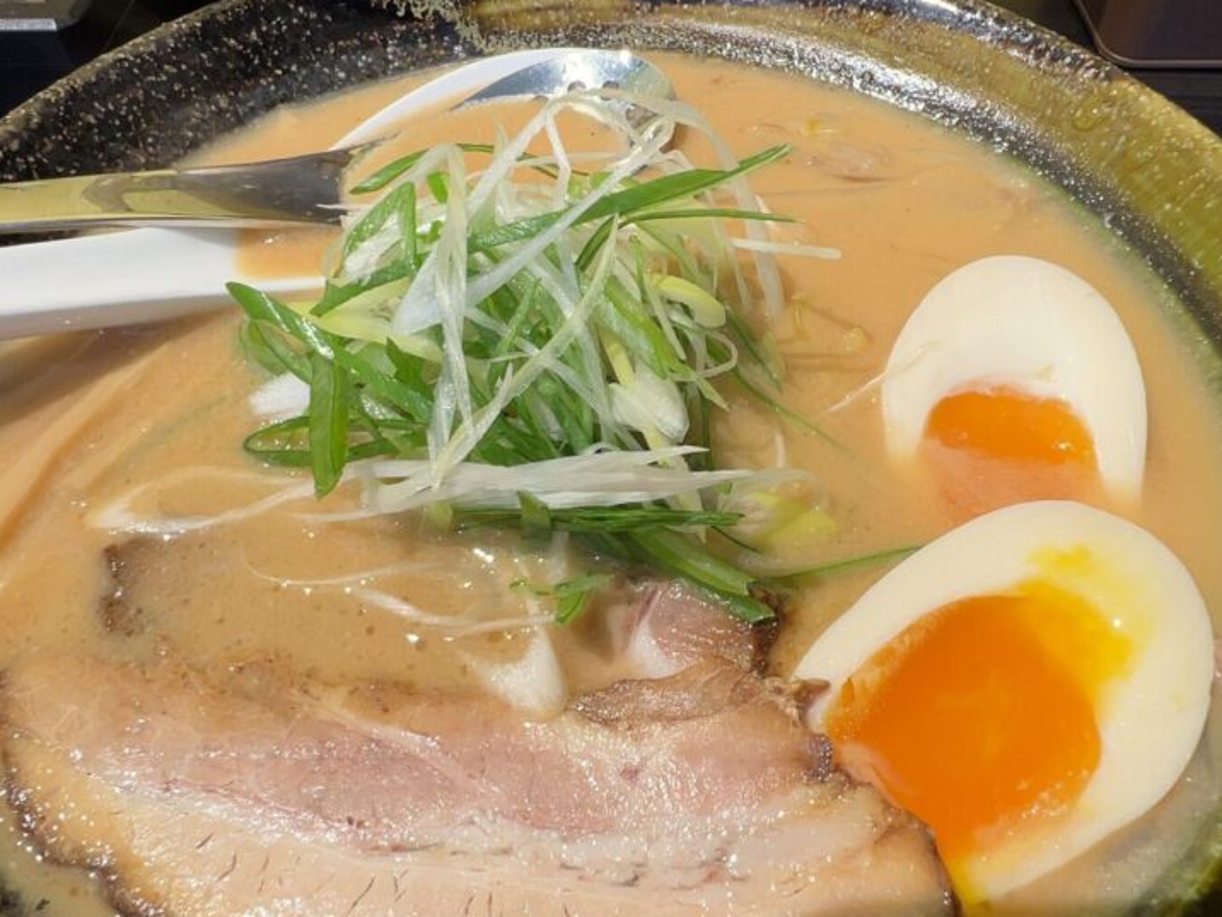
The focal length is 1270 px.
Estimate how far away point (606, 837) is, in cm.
16.1
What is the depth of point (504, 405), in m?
0.18
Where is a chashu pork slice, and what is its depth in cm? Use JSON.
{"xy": [497, 861], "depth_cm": 16.0}
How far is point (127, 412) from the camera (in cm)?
20.9
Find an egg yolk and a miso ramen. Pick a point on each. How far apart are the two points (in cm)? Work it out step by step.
Egg yolk: at (985, 711), depth: about 16.0 cm
Miso ramen: at (599, 600), depth: about 18.5 cm
Gap in the image plane: about 4.9 cm
Depth gap = 18.5 - 16.0 = 2.5 cm
Straight-line distance = sqrt(gap in the image plane^2 + depth gap^2) = sqrt(4.9^2 + 2.5^2) = 5.5 cm
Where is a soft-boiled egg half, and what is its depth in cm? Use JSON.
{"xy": [1019, 687], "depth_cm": 16.0}
